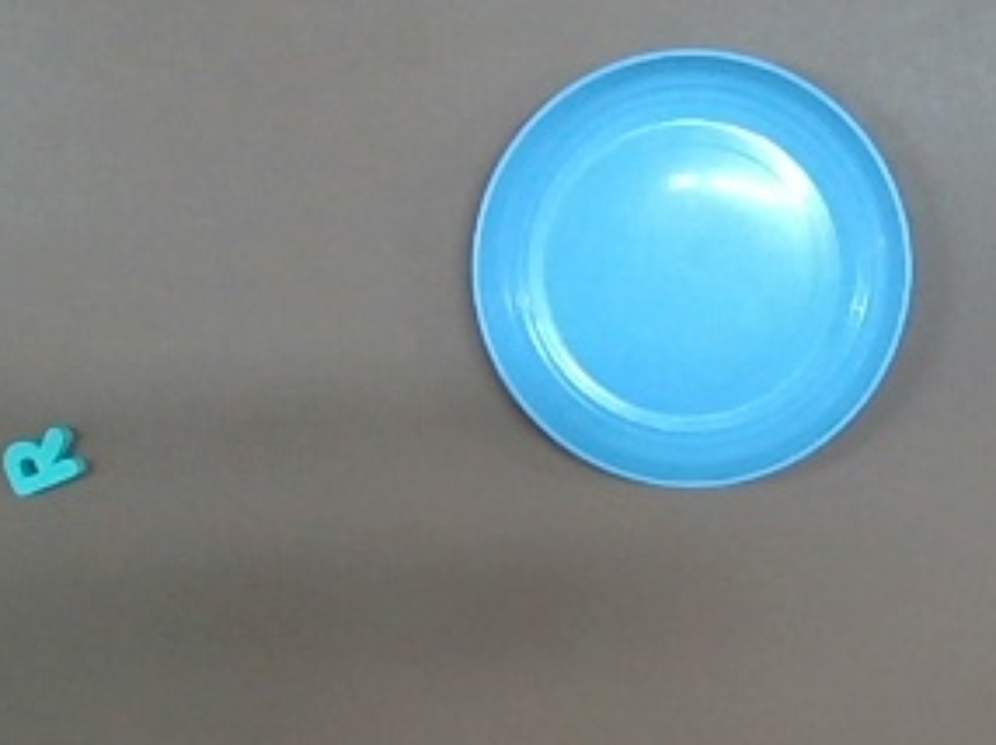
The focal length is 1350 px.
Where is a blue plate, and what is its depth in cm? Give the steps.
Location: (694, 266)
Opposite edges: (475, 269), (910, 269)
Span in the image = 910 - 475 = 435 px
Real span ≈ 19.8 cm
Depth = focal length · real span / span in the image = 1350 · 19.8 / 435 = 61.4 cm
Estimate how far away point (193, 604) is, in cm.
65.6
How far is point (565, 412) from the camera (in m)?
0.62
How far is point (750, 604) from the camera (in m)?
0.65
